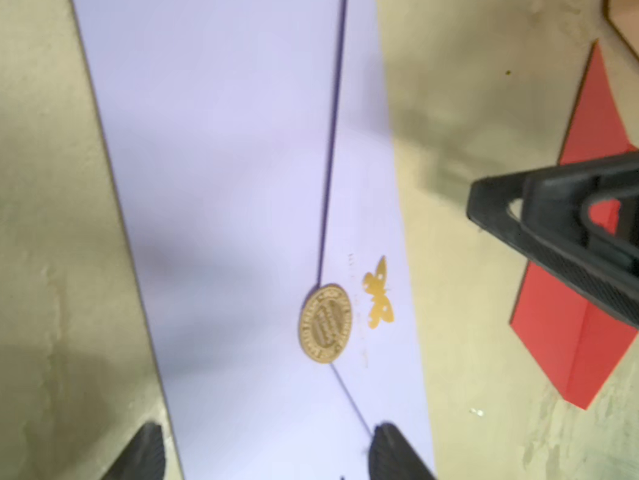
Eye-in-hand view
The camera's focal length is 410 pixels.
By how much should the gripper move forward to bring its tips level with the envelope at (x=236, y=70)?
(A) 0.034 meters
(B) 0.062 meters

B

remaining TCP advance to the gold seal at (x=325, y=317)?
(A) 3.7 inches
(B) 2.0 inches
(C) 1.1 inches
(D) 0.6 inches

B

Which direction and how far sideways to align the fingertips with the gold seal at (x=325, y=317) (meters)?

right: 0.019 meters

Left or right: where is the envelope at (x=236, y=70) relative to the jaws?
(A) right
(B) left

B

